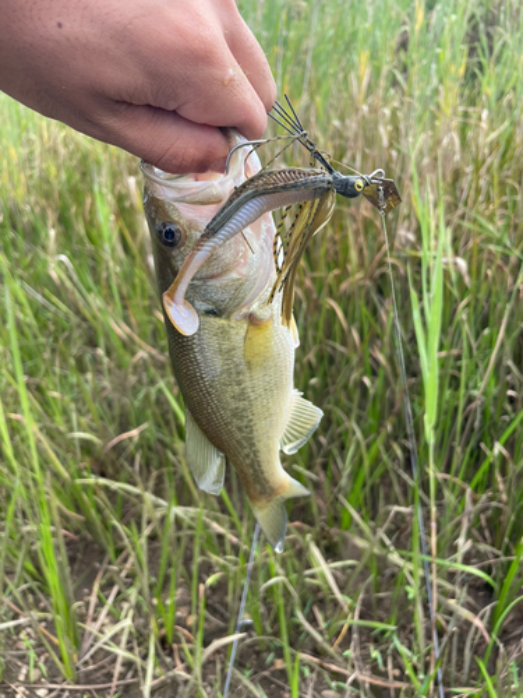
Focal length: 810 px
Exceeds 0.1 meters in width: the fish at column 229, row 341? Format: JSON
=> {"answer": false}
What length does the fish at column 229, row 341 have (m)? Format: JSON
=> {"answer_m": 0.195}
Tell me which of the fish at column 229, row 341 and the fishing lure at column 267, row 201 is more distant from the lens. Format: JSON
=> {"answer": "fish"}
